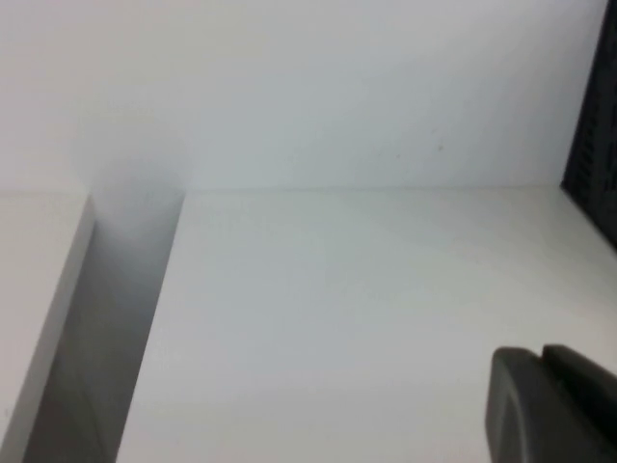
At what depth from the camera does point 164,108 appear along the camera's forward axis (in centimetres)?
52.9

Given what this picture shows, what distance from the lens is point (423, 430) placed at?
35.0cm

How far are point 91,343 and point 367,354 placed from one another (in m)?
0.402

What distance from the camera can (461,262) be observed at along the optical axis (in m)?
0.496

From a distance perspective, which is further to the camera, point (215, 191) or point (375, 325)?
point (215, 191)

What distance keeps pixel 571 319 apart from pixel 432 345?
4.48 inches

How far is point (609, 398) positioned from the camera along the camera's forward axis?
87 millimetres

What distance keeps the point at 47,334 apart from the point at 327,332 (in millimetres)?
198

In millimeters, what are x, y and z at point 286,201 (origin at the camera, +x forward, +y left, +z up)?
(577, 18, 38)

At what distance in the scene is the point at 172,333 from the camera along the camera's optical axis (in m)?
0.413

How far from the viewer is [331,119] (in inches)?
21.74

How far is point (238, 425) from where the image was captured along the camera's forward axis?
348 millimetres

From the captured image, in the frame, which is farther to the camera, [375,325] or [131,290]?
[131,290]

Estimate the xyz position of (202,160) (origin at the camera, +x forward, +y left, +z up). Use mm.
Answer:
(562, 98, 76)

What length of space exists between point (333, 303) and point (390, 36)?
24.7 cm

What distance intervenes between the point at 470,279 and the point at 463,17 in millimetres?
232

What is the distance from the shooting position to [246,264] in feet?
1.586

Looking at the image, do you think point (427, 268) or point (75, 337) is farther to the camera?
point (75, 337)

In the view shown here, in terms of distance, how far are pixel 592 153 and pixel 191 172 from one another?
1.273 ft

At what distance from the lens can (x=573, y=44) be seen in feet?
1.777

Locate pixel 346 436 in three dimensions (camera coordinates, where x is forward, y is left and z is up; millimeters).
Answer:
(344, -25, -116)
